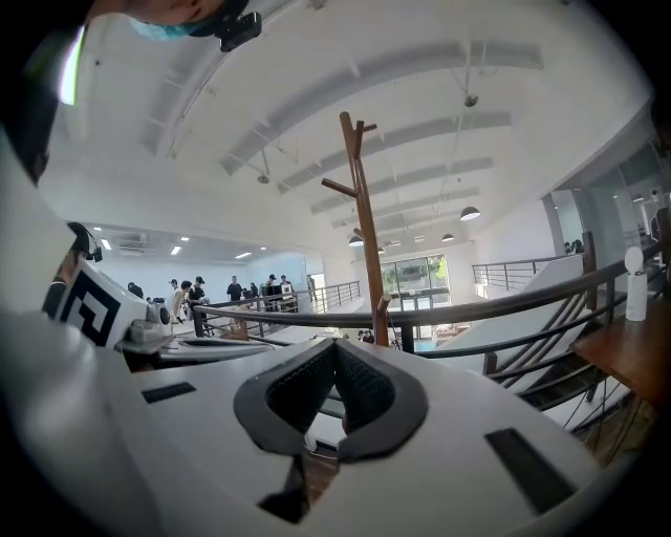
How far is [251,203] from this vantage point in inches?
135.03

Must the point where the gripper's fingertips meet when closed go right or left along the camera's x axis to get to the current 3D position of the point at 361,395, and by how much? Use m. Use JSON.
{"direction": "right", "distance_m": 0.021}

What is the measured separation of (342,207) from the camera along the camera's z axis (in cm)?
475.2

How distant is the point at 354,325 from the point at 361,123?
866mm

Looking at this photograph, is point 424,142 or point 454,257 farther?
point 454,257

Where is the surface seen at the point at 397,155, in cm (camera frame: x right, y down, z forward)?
(136.8, -239.1, 297.6)

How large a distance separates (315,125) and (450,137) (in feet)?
8.75

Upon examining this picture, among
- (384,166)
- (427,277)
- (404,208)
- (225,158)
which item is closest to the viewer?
(225,158)

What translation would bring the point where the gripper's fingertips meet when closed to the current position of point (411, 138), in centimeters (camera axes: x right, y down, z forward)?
(146.0, -245.8, 230.4)

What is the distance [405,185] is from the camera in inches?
149.81

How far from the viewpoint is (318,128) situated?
2222 mm

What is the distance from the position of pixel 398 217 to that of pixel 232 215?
521.6 centimetres

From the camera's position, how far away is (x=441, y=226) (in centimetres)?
507.9

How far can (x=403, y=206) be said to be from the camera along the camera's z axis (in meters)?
4.78

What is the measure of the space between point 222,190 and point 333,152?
8.239 feet

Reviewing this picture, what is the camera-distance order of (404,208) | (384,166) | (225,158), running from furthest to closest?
(404,208)
(384,166)
(225,158)

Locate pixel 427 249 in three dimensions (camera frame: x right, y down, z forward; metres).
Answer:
(3.416, -0.555, 5.444)

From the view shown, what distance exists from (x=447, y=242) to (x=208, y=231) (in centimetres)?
702.8

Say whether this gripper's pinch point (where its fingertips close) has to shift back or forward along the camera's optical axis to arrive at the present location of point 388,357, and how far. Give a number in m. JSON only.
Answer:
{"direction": "back", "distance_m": 0.030}

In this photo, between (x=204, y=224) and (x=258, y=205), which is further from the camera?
(x=258, y=205)

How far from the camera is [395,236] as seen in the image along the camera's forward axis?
5.92 m

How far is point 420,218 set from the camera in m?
5.17

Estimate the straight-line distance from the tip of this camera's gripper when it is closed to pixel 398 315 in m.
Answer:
0.73

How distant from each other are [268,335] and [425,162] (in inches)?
216.18

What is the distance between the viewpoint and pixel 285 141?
2.36 meters

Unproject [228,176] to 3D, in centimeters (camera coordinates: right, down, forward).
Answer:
(-233.5, -188.9, 278.9)

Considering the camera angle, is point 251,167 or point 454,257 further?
point 454,257
